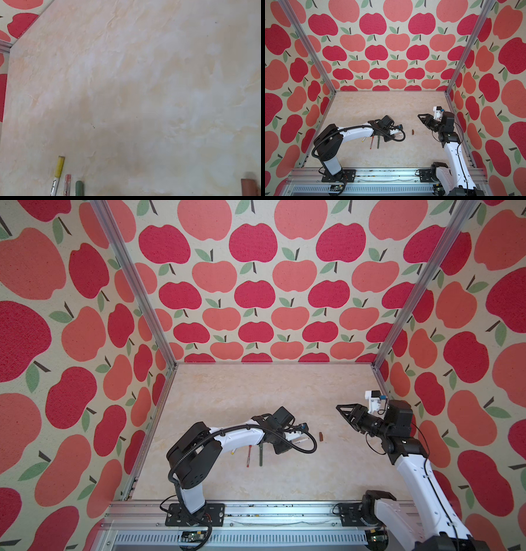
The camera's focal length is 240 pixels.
measured depth of the surface at (221, 159):
0.291 m
which farther the surface at (70, 20) vs the surface at (108, 163):
the surface at (70, 20)
true distance the surface at (194, 184) to the surface at (108, 163):
0.140 m
the surface at (106, 183) observed depth:
0.397 m
deeper object, the surface at (194, 184) vs the surface at (100, 47):
the surface at (100, 47)
range to the surface at (225, 1):
0.314 m
